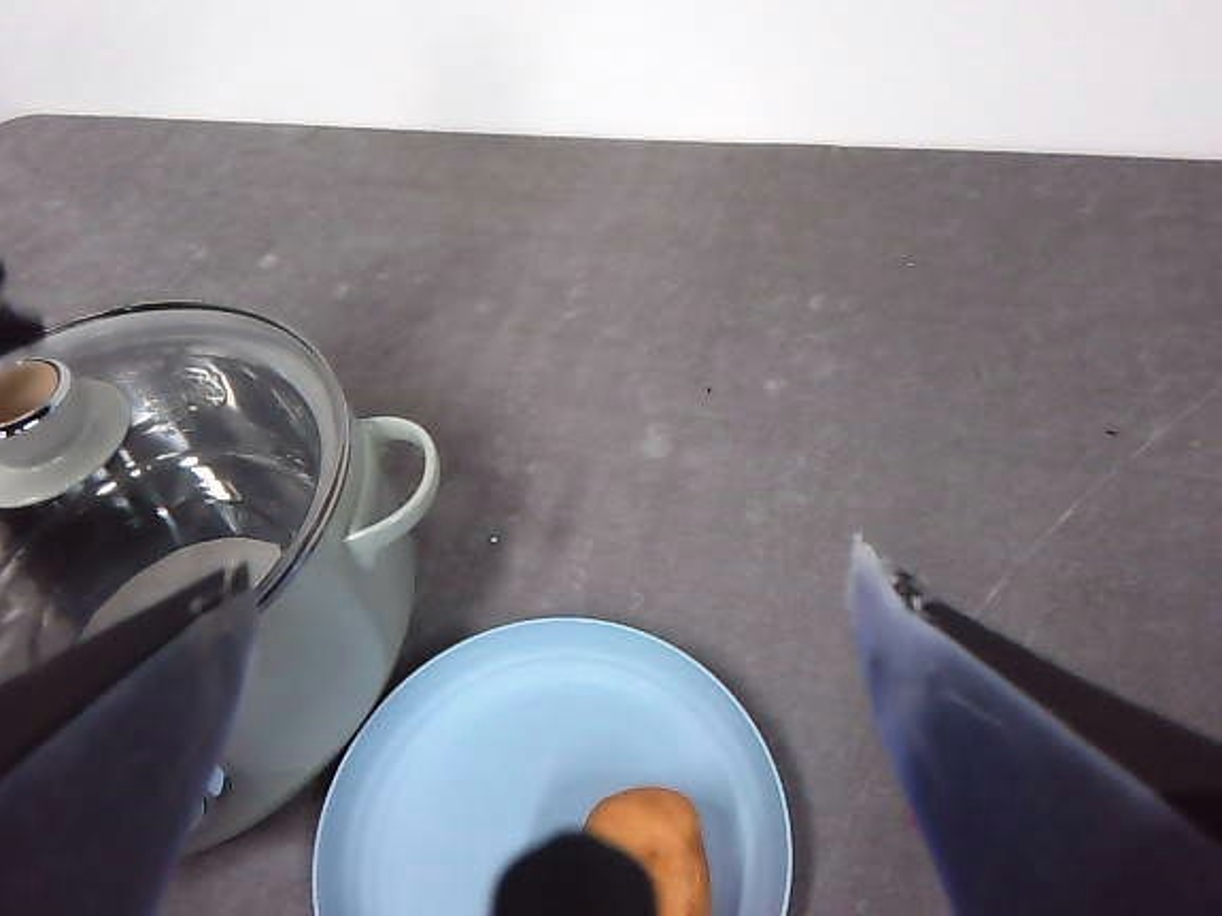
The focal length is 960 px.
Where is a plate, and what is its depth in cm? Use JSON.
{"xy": [500, 744], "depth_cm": 45.2}
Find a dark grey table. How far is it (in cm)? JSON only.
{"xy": [819, 319], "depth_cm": 62.9}
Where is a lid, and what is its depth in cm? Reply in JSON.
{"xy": [181, 470], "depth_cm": 52.2}
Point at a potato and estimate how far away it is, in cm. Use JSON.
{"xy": [651, 832], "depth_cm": 36.7}
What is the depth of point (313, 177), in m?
0.83
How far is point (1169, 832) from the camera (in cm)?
7.6
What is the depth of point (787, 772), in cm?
43.1
